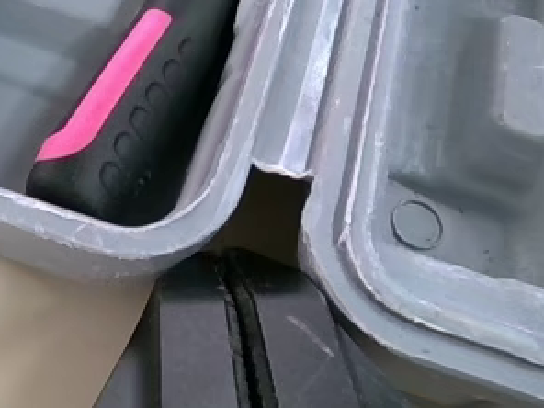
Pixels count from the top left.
Q1. Report the depth value at pixel (57, 212). Measure in centimeters.
A1. Close to 7.6 centimeters.

Q2. Report the depth value at pixel (416, 50). Measure in centimeters.
A2. Close to 12.5 centimeters.

Q3. Report the depth value at pixel (454, 111). Measure in centimeters.
A3. Close to 11.9 centimeters.

